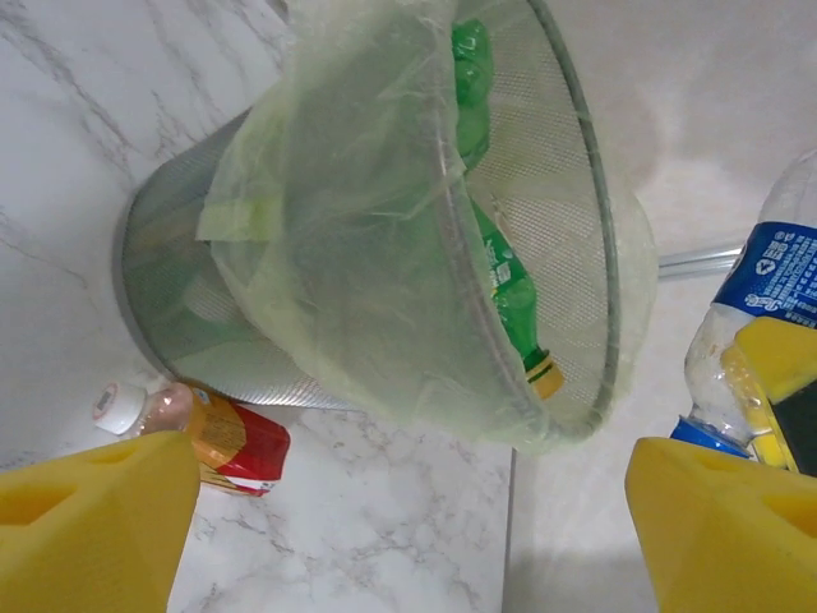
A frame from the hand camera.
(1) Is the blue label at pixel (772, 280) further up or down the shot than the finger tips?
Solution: up
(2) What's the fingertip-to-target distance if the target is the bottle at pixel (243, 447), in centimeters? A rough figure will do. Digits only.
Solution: 29
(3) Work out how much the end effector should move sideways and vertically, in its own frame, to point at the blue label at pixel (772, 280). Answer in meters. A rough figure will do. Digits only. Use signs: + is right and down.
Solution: [+0.15, +0.02]
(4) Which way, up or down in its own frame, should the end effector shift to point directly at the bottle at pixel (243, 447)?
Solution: down
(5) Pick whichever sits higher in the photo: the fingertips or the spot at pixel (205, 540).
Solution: the fingertips
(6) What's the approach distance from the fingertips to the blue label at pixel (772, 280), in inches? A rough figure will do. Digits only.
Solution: 5
